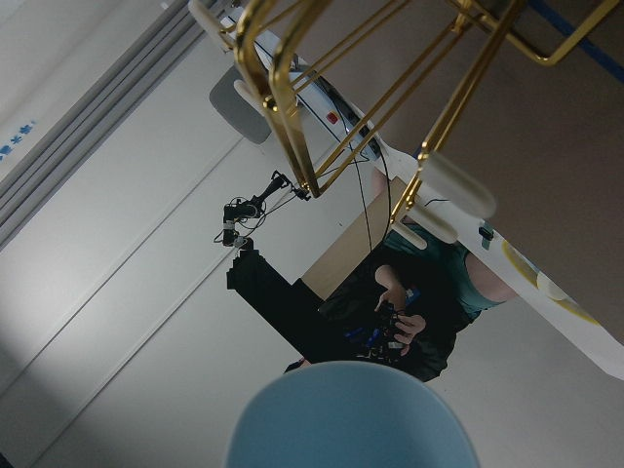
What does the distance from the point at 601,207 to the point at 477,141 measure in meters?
0.133

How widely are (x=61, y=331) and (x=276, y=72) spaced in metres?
3.124

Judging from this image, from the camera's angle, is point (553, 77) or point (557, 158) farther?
point (557, 158)

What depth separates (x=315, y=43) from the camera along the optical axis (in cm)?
58.8

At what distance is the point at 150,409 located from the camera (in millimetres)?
2694

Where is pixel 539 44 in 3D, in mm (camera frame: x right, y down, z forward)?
(148, -124, 292)

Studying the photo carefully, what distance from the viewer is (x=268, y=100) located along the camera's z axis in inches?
5.76

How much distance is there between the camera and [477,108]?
0.416 metres

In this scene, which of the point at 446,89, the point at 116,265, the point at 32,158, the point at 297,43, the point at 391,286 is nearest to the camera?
the point at 297,43

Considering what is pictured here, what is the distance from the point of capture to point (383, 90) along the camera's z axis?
1.788 ft

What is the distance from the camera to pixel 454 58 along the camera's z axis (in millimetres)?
378

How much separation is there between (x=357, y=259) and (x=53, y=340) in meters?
2.351

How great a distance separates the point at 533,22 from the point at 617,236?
0.231 m

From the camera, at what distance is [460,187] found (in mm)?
127

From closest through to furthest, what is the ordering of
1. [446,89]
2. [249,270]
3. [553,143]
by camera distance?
[553,143] < [446,89] < [249,270]

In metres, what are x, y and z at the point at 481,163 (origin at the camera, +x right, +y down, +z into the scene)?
(0.188, -0.081, 0.504)

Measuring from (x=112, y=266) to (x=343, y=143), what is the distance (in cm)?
274.7

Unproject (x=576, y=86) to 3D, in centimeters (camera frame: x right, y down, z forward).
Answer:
(17.4, -9.8, 29.7)

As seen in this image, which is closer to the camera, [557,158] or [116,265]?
[557,158]

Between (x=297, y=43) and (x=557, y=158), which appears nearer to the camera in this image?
(x=297, y=43)

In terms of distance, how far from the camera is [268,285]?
1.293 m

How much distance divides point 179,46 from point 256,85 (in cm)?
64.8

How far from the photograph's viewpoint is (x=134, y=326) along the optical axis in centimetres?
273.2
